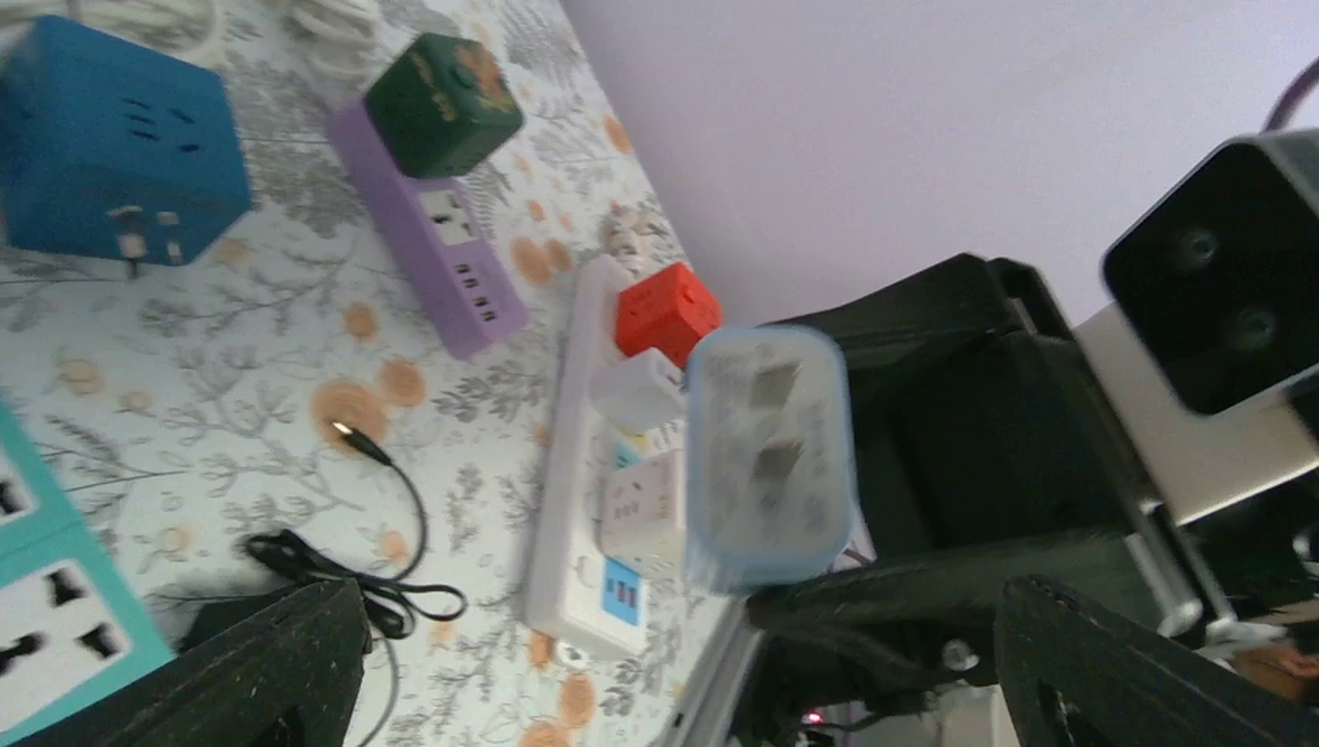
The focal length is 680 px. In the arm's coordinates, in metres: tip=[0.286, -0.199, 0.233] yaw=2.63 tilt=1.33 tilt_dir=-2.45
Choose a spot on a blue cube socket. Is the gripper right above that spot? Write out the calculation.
Blue cube socket: pixel (122, 156)
Where the gripper would land: below the picture
Offset right in the picture ≈ -0.085 m
Offset up in the picture ≈ 0.164 m
Picture right, in the arm's axes = (cos(yaw), sin(yaw)) = (cos(2.63), sin(2.63)) = (-0.872, 0.490)
Picture up, in the arm's axes = (-sin(yaw), cos(yaw)) = (-0.490, -0.872)
Move = offset right × picture right + offset up × picture up = -0.085 × (-0.872, 0.490) + 0.164 × (-0.490, -0.872) = (-0.006, -0.185) m
Goal = tip + move = (0.286, -0.199) + (-0.006, -0.185) = (0.280, -0.384) m
Distance to move = √((-0.006)² + (-0.185)²) = 0.185 m
Lined up (within 0.02 m)? 0.185 ≥ 0.02, so no
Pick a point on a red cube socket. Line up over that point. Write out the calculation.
Red cube socket: pixel (671, 315)
Where the gripper would land: below the picture
Offset right in the picture ≈ 0.203 m
Offset up in the picture ≈ 0.309 m
Picture right, in the arm's axes = (cos(yaw), sin(yaw)) = (cos(2.63), sin(2.63)) = (-0.872, 0.490)
Picture up, in the arm's axes = (-sin(yaw), cos(yaw)) = (-0.490, -0.872)
Move = offset right × picture right + offset up × picture up = 0.203 × (-0.872, 0.490) + 0.309 × (-0.490, -0.872) = (-0.328, -0.170) m
Goal = tip + move = (0.286, -0.199) + (-0.328, -0.170) = (-0.042, -0.369) m
Distance to move = √((-0.328)² + (-0.170)²) = 0.369 m
Lined up to begin with (within 0.02 m)? 0.369 ≥ 0.02, so no
